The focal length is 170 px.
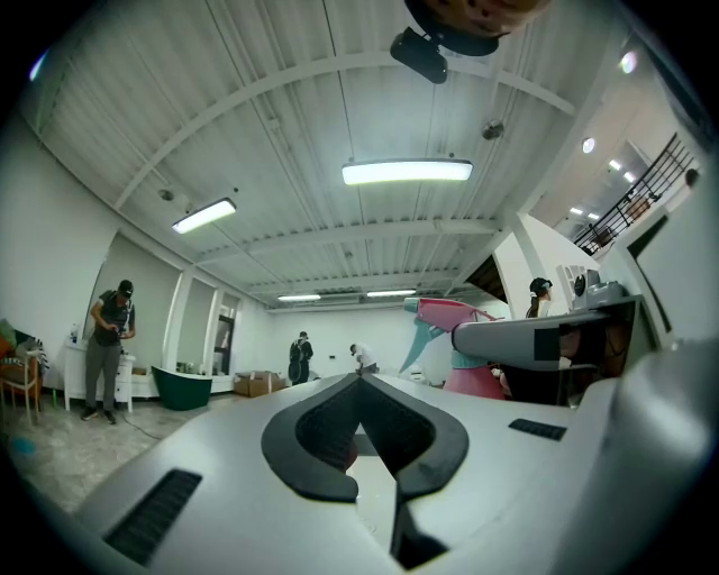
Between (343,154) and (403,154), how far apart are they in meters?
0.595

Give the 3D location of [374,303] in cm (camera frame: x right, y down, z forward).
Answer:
(47.2, 45.6, 481.0)

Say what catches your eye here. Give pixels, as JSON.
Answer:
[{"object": "bottle", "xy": [442, 312]}]

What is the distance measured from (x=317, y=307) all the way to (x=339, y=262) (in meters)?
2.040

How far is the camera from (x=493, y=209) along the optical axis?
6.408ft

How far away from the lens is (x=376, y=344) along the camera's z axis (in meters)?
4.720

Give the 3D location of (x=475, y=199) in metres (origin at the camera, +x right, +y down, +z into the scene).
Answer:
(1.562, -1.180, 1.839)

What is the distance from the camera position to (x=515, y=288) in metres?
2.167

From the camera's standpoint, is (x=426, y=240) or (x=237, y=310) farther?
(x=237, y=310)

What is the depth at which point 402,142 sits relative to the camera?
1269 millimetres

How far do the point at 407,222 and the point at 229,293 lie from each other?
4447 millimetres

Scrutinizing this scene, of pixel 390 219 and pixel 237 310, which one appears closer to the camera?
pixel 390 219

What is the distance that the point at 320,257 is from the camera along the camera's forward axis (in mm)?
3221

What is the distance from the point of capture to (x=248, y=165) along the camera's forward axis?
4.464 ft

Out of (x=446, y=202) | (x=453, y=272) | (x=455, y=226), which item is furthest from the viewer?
(x=453, y=272)

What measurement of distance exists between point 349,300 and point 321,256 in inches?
78.91

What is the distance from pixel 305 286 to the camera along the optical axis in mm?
4135

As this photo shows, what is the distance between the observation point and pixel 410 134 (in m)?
1.187
